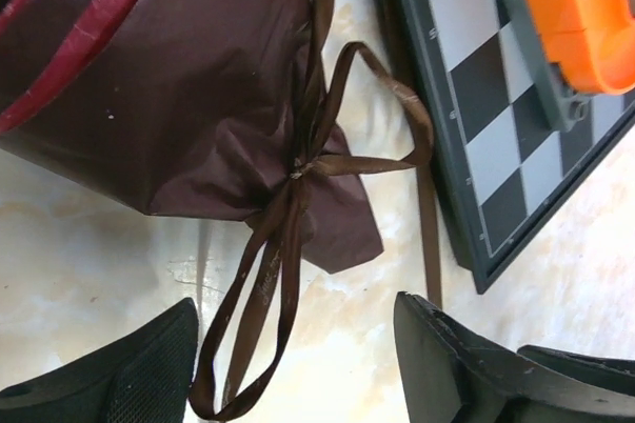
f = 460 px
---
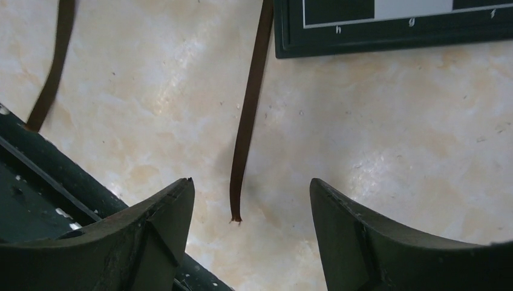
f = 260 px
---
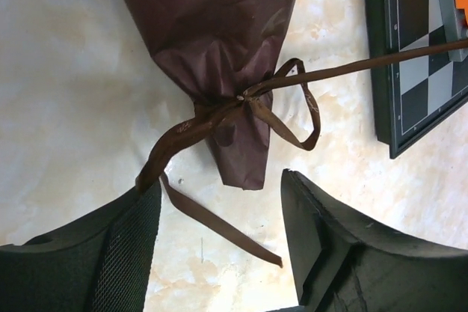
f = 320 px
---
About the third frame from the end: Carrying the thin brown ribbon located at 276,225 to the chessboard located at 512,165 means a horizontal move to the right in the frame.
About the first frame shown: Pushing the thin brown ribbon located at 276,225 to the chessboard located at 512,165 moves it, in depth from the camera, farther
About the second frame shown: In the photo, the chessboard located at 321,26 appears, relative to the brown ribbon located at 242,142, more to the right.
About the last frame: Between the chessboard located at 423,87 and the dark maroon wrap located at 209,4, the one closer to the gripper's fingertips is the dark maroon wrap.
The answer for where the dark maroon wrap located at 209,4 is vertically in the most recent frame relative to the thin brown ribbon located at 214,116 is up.
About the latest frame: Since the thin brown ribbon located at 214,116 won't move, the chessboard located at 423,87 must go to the left in the image to meet it.
